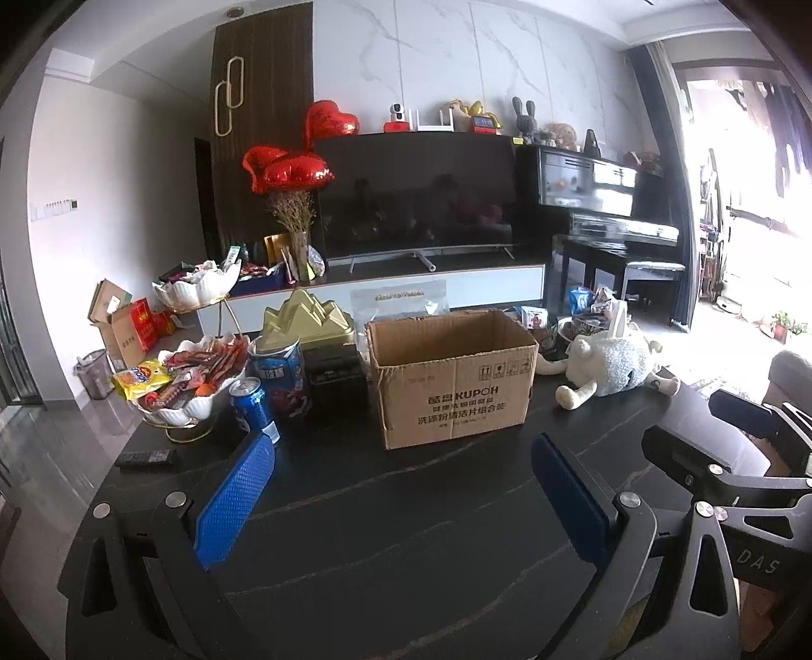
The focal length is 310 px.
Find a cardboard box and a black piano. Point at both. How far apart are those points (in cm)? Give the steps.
Cardboard box: pixel (455, 374), depth ≈ 40.4 cm
Black piano: pixel (596, 216), depth ≈ 135.0 cm
Offset across the image ≈ 123.1 cm
Depth offset = 135.0 - 40.4 = 94.6 cm
Total distance = √(offset across the image² + depth offset²) = √(123.1² + 94.6²) = 155.3 cm
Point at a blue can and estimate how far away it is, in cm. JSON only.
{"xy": [249, 399], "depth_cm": 41.5}
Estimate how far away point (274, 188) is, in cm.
131.6
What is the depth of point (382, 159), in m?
1.495
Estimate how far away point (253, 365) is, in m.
0.476
